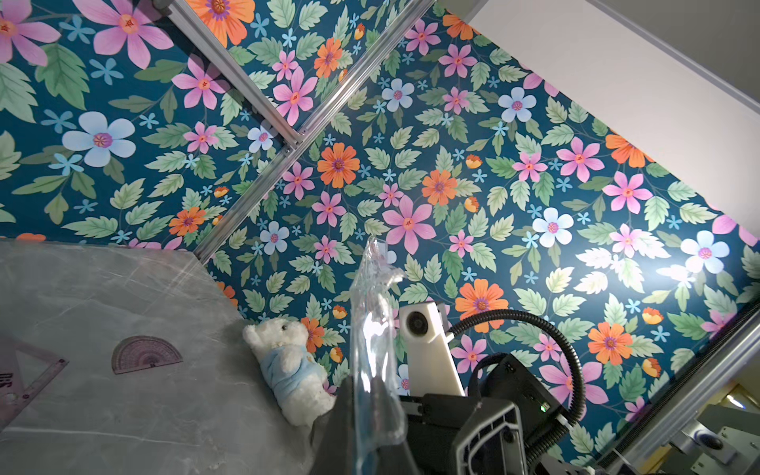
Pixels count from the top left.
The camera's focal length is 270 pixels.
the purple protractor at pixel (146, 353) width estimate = 53 millimeters.
